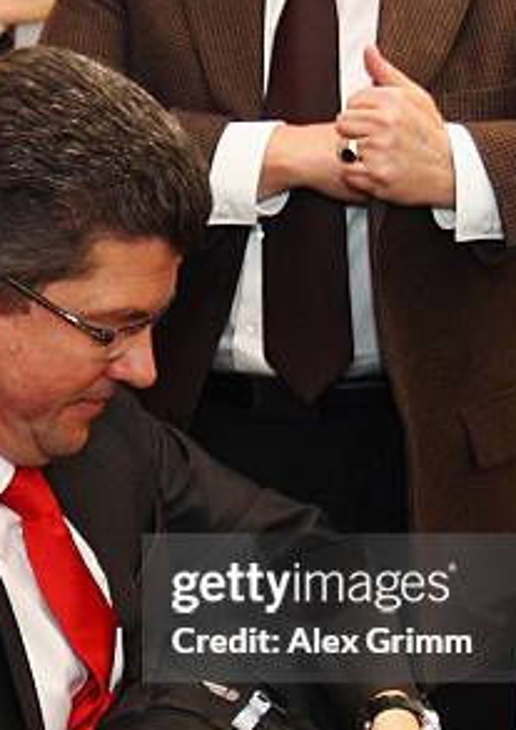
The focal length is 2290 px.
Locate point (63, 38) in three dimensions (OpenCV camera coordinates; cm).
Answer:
(-21, -35, 243)

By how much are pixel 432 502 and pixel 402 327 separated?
19 cm

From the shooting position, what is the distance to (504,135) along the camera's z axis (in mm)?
2272

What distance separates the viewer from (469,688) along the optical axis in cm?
221

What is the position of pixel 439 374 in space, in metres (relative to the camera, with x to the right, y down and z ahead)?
(0.19, 0.01, 2.34)

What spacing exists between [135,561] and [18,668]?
1.01 ft

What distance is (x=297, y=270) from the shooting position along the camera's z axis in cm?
235

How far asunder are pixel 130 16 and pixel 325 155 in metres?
0.34

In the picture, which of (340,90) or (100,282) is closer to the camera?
(100,282)

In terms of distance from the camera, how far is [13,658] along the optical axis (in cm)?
162

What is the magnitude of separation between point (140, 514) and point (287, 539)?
15cm

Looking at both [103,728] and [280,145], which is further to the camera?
[280,145]

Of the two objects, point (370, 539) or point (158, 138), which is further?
point (370, 539)

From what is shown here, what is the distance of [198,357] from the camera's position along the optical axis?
2.36 m

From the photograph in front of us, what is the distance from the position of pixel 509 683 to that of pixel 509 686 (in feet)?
0.03

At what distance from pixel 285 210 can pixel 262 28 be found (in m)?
0.19

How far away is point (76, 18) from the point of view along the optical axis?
2.44 metres

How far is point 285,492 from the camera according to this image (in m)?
2.40

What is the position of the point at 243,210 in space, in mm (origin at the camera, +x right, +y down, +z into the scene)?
(-15, -155, 2290)

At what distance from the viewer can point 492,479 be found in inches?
94.7

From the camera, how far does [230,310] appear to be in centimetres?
237
